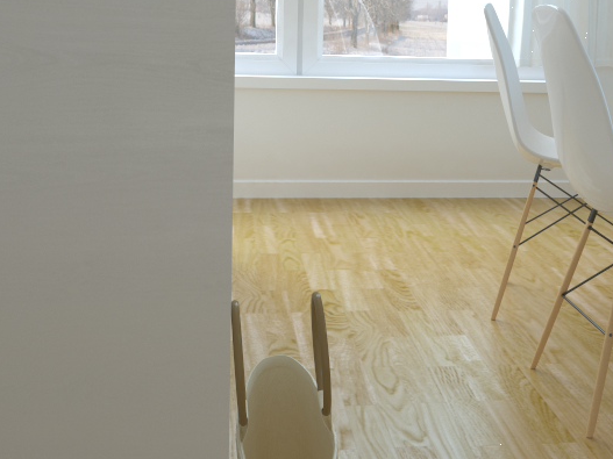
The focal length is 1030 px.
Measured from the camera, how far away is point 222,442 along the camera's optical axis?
3.99ft

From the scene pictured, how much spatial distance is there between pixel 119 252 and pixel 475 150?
3.67 meters

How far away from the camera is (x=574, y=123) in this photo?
2.17m

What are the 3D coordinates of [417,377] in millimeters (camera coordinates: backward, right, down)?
(-2518, 267, 353)

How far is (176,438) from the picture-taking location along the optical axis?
3.97ft

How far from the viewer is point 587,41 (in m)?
4.45

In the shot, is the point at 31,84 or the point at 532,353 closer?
the point at 31,84

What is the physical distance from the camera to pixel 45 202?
1.14 m

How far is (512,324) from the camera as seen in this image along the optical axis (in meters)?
2.91

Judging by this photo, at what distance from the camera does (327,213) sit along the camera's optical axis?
4.34 metres

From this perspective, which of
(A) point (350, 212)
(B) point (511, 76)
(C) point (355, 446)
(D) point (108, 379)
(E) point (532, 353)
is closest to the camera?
(D) point (108, 379)

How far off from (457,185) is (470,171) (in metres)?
0.09

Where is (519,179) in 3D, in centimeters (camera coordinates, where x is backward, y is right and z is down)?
(-472, 99, -23)

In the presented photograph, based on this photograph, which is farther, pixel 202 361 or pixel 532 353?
pixel 532 353

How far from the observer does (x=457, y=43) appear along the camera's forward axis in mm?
4653

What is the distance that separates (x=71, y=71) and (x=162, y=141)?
12 centimetres

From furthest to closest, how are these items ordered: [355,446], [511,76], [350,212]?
1. [350,212]
2. [511,76]
3. [355,446]

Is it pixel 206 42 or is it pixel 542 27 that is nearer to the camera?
pixel 206 42

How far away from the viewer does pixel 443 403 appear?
7.74 feet

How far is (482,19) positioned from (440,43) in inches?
9.0

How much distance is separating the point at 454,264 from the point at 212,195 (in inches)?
97.5

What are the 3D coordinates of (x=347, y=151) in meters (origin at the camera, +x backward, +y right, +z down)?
(-4.63, 0.18, -0.35)

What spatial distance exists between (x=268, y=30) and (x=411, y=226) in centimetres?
115
